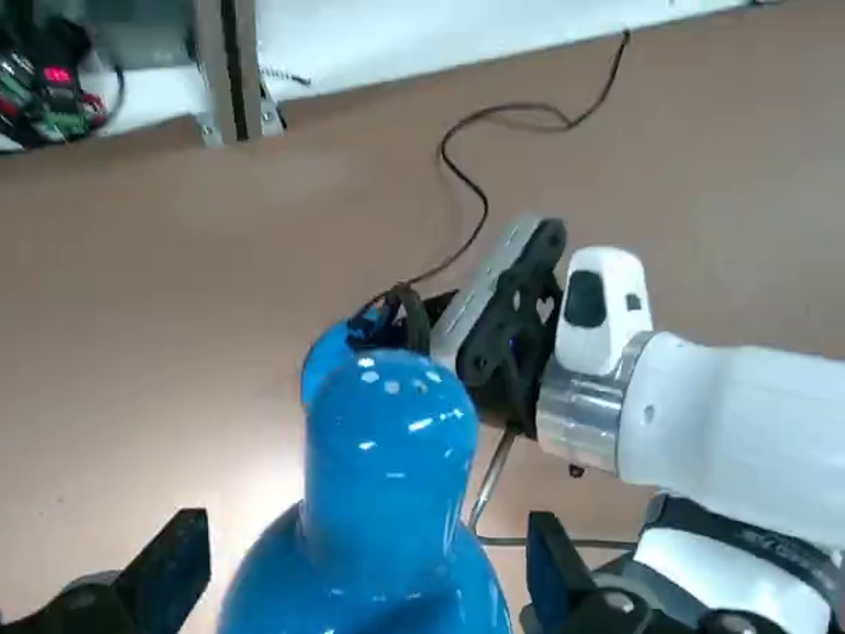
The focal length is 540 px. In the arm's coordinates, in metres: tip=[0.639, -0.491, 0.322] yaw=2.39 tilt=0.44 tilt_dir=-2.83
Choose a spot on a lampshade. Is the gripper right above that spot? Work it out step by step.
Lampshade: pixel (376, 559)
Where the gripper would land: (371, 518)
Gap right in the picture ≈ -0.004 m
Gap up in the picture ≈ -0.006 m
Picture right, in the arm's axes = (cos(yaw), sin(yaw)) = (cos(2.39), sin(2.39)) = (-0.731, 0.683)
Picture up, in the arm's axes = (-sin(yaw), cos(yaw)) = (-0.683, -0.731)
Move = gap right × picture right + gap up × picture up = -0.004 × (-0.731, 0.683) + (-0.006) × (-0.683, -0.731) = (0.007, 0.002) m
New position = tip + move = (0.639, -0.491) + (0.007, 0.002) = (0.646, -0.489) m
Distance to move = √(0.007² + 0.002²) = 0.007 m
Lined up (within 0.02 m)? 0.007 < 0.02, so yes
